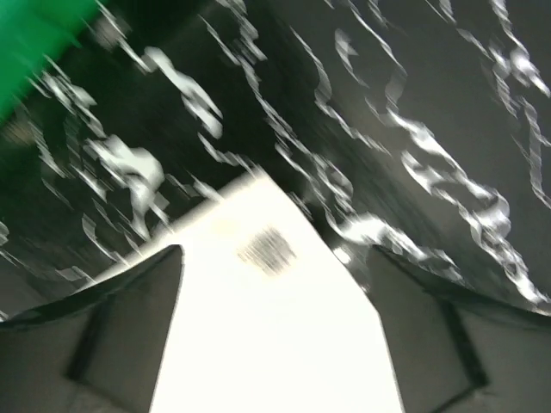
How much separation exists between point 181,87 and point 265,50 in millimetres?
50

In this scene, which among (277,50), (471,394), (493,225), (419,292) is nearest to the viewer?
(471,394)

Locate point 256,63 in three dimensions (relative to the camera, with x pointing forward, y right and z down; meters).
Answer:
(0.182, -0.012, -0.080)

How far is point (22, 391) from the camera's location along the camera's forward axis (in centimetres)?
6.1

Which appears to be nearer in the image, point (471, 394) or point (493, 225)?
point (471, 394)

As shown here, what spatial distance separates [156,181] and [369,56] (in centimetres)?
13.8

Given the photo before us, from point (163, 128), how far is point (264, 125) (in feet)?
0.185

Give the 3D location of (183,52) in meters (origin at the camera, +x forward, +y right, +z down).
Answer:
(0.180, -0.051, -0.085)

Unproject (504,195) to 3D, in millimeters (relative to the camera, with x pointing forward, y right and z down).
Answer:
(202, 136, -9)

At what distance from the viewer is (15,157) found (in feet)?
0.614

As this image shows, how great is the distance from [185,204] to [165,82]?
0.068m

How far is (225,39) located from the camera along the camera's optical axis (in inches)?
7.05

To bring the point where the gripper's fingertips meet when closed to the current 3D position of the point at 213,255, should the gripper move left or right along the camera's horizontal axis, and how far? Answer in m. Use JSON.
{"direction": "left", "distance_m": 0.038}

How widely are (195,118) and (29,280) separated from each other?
14.1 cm

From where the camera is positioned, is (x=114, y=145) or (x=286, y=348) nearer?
(x=114, y=145)

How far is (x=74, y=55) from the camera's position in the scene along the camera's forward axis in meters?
0.178

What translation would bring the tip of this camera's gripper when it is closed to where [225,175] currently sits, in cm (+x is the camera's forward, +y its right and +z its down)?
(4.4, -2.9, -3.9)

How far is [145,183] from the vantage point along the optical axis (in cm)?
19.3

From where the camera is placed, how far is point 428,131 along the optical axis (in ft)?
0.632

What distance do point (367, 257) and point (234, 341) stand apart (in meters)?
0.099

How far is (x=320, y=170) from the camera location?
0.639ft

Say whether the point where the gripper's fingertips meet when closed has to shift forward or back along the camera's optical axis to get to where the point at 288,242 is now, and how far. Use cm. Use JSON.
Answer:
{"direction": "forward", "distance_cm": 5.3}

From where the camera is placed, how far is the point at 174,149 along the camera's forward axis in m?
0.189

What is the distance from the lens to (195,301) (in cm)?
20.7

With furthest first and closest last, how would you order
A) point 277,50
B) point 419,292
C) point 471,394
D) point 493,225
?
point 493,225 > point 277,50 > point 419,292 > point 471,394

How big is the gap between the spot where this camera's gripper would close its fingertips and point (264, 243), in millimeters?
53

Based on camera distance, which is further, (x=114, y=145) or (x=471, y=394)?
(x=114, y=145)
